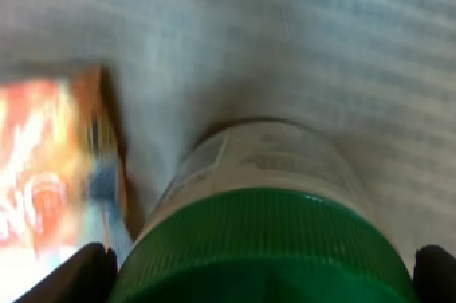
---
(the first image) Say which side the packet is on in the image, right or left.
left
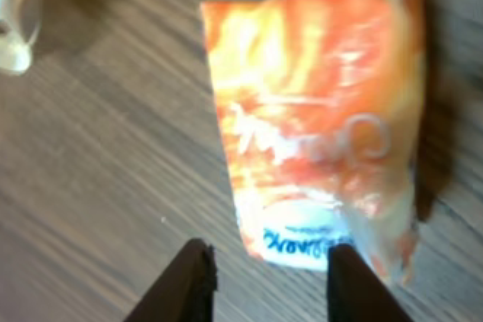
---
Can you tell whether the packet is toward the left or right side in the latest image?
right
